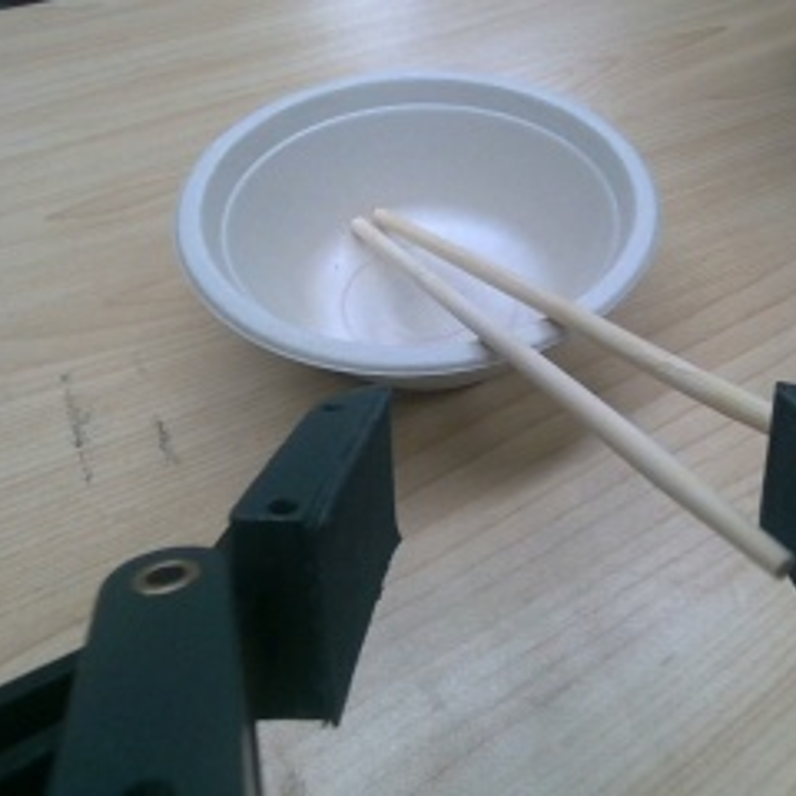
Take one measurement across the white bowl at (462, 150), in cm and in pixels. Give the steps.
Real size ≈ 12.4 cm
Edges: (180, 230), (655, 230)
Size in pixels = 655 - 180 = 475 px
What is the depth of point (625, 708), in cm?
16.0
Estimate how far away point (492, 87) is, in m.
0.228
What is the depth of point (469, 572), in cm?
17.9
